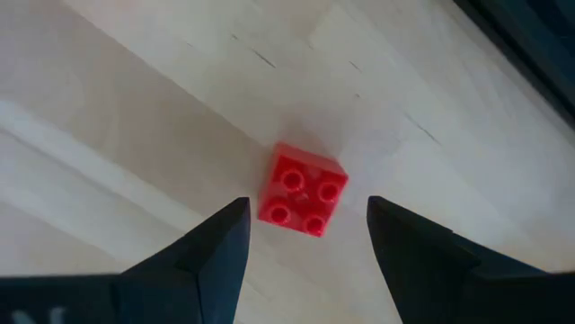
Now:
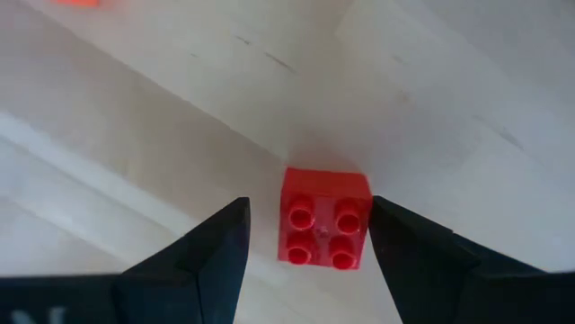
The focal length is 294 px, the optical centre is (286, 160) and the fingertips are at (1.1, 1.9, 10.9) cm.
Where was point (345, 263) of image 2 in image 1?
[316, 227]
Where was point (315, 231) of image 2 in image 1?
[298, 197]
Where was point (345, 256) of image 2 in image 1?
[318, 220]
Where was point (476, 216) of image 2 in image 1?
[413, 193]
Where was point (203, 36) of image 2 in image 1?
[198, 28]
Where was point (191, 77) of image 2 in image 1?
[185, 64]
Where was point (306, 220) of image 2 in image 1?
[295, 184]
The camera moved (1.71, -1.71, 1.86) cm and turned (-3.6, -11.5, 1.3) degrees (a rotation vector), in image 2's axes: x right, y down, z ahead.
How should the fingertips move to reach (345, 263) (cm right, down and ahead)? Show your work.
Same point in image 1: (316, 227)
Lens distortion: small
Corrected for the turn = (316, 227) rotated by (3.6, 11.5, -1.3) degrees = (378, 209)
Shift in y = 209 - 263 = -54 px
Pixels from centre = 209 - 160 = 49 px
Depth = (focal length × move down - pixels from centre × move ahead) / shift = (294 × (-1.71) - 49 × 1.86) / (-54) = (-502.74 - 91.14) / (-54) = -593.88 / (-54) = 11.0 cm
Right of the camera = (x - centre x) × depth / focal length = (345 - 286) × 11.0 / 294 = 2.2 cm
Down from the camera = (y - centre y) × depth / focal length = (263 - 160) × 11.0 / 294 = 3.9 cm
Offset = (right, down, depth) - fingertips = (2.2, 3.9, 11.0) - (1.1, 1.9, 10.9) = (1.1, 2.0, 0.1) cm
Between the fingers? no
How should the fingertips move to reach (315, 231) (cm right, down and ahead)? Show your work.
Same point in image 1: (298, 197)
Lens distortion: small
Corrected for the turn = (298, 197) rotated by (3.6, 11.5, -1.3) degrees = (359, 178)
Shift in y = 178 - 231 = -53 px
Pixels from centre = 178 - 160 = 18 px
Depth = (focal length × move down - pixels from centre × move ahead) / shift = (294 × (-1.71) - 18 × 1.86) / (-53) = (-502.74 - 33.48) / (-53) = -536.22 / (-53) = 10.1 cm
Right of the camera = (x - centre x) × depth / focal length = (315 - 286) × 10.1 / 294 = 1.0 cm
Down from the camera = (y - centre y) × depth / focal length = (231 - 160) × 10.1 / 294 = 2.4 cm
Offset = (right, down, depth) - fingertips = (1.0, 2.4, 10.1) - (1.1, 1.9, 10.9) = (-0.1, 0.5, -0.8) cm
Between the fingers? yes
